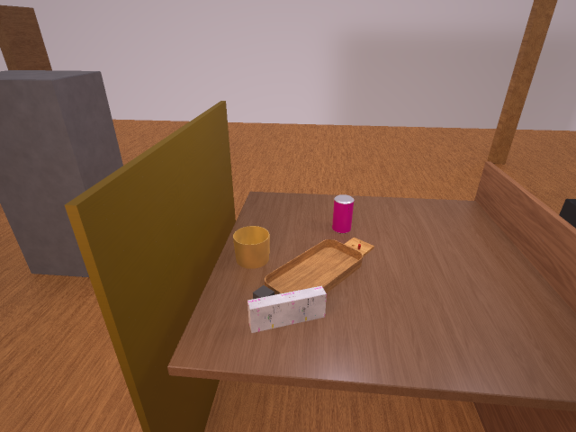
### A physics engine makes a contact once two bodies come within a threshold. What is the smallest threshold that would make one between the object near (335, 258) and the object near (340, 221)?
3.6 inches.

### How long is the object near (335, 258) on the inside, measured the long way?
11.5 inches.

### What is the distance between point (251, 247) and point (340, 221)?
13.6 inches.

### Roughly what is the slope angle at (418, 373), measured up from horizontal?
0 deg.

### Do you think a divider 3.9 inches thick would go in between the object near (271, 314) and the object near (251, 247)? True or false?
True.

